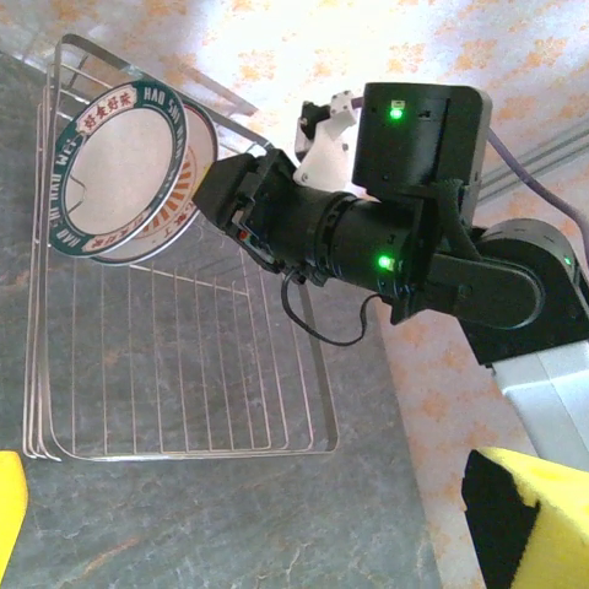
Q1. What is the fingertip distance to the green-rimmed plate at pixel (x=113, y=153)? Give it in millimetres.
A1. approx. 421 mm

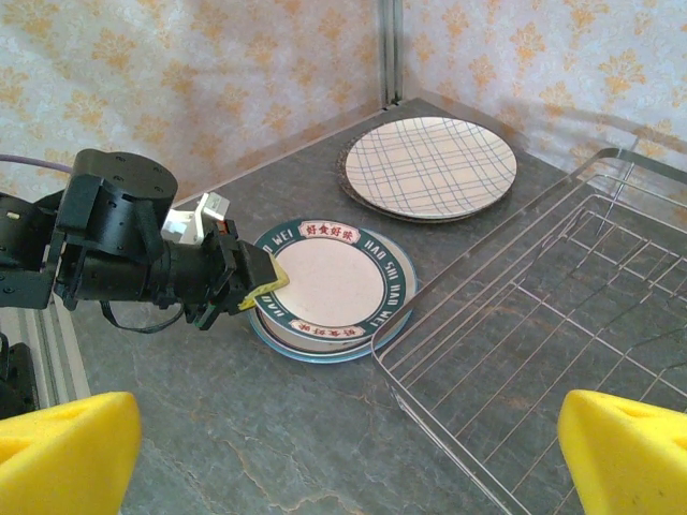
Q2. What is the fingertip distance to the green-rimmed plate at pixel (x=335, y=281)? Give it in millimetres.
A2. approx. 392 mm

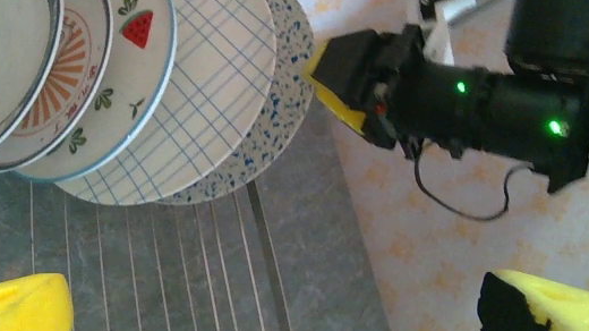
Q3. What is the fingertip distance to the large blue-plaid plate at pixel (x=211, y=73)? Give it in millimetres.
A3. approx. 308 mm

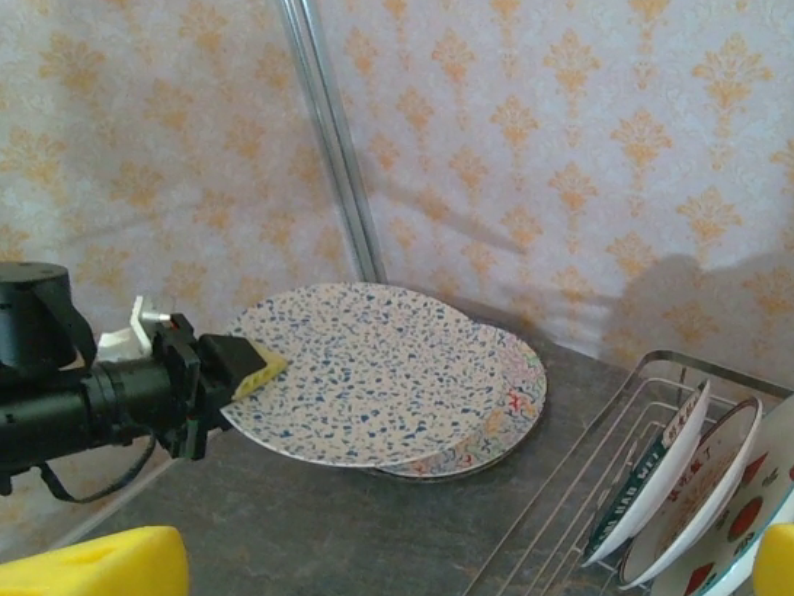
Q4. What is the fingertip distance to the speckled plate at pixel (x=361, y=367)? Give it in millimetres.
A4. approx. 420 mm

